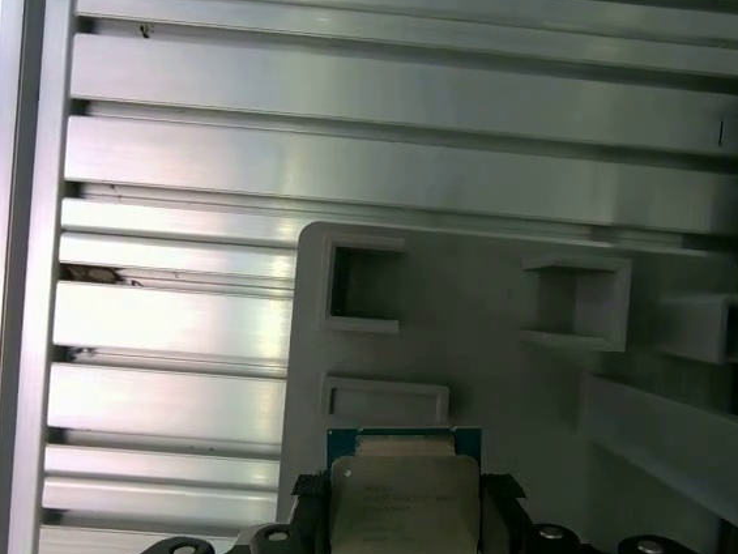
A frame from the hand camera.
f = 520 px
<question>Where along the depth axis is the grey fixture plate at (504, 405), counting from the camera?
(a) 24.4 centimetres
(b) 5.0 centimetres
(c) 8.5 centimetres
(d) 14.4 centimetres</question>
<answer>(a)</answer>
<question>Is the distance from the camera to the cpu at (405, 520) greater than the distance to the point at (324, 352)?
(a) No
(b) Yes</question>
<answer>(a)</answer>
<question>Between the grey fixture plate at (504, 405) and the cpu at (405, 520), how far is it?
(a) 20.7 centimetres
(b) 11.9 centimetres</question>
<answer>(b)</answer>
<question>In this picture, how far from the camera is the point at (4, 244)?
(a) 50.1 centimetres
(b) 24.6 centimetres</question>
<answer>(b)</answer>
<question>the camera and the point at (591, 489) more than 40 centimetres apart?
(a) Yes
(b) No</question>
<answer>(b)</answer>
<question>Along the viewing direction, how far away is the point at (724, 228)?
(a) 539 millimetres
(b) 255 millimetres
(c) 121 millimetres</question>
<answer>(b)</answer>
